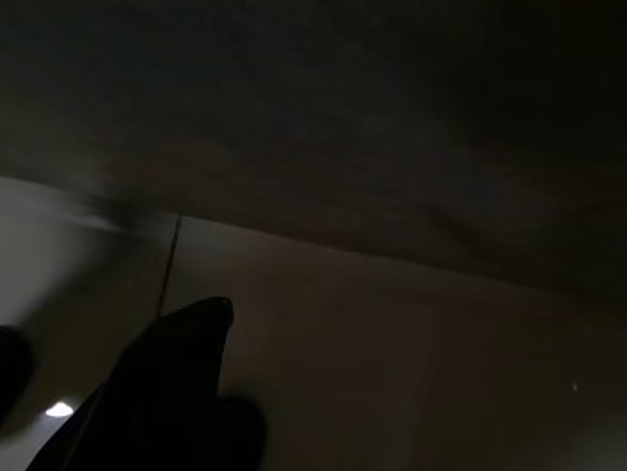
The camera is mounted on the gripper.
Quick one: the surface at (581, 6) nearer the lens than the surface at (235, 107)? Write 1 for yes and 0 for no.
=> 1
What's the camera depth reading for the surface at (507, 111)? Roughly is fine.
=> 0.14m
Determine the additional camera distance of the surface at (466, 210) over the surface at (2, 55). Roughly is fine.
=> 0.05m
which one closer to camera, the surface at (569, 178) or the surface at (530, 7)?
=> the surface at (530, 7)
